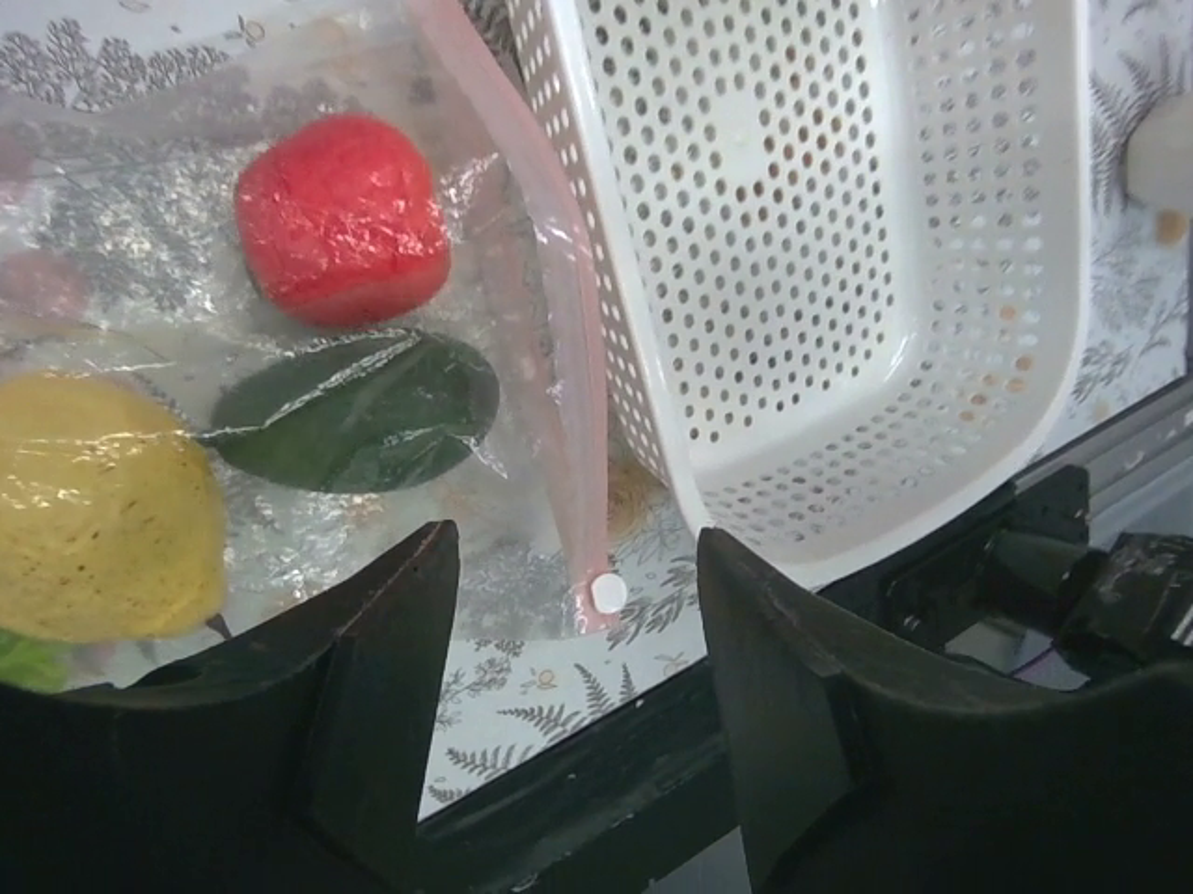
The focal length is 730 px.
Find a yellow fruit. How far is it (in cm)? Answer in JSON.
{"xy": [109, 494], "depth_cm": 19.8}
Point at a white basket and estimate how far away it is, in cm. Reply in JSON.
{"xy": [830, 190], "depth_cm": 36.6}
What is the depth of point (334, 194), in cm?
22.0
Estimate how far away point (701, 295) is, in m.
0.347
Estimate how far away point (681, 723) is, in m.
0.401
